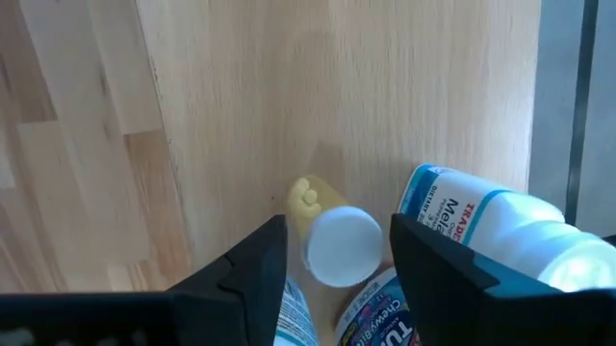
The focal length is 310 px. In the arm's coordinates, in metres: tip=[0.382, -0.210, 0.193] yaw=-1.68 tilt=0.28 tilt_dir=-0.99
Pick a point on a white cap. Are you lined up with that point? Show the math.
White cap: pixel (336, 244)
Spot straight below the gripper: (343, 226)
Error right in the image ≈ -0.006 m
Error up in the image ≈ -0.002 m
Image right, in the arm's axes = (cos(yaw), sin(yaw)) = (cos(-1.68), sin(-1.68)) = (-0.109, -0.994)
Image up, in the arm's axes = (-sin(yaw), cos(yaw)) = (0.994, -0.109)
Move = error right × image right + error up × image up = -0.006 × (-0.109, -0.994) + (-0.002) × (0.994, -0.109) = (-0.001, 0.006) m
Target = tip + move = (0.382, -0.210) + (-0.001, 0.006) = (0.381, -0.204) m
Distance to move = √((-0.001)² + 0.006²) = 0.006 m
Lined up (within 0.02 m)? 0.006 < 0.02, so yes
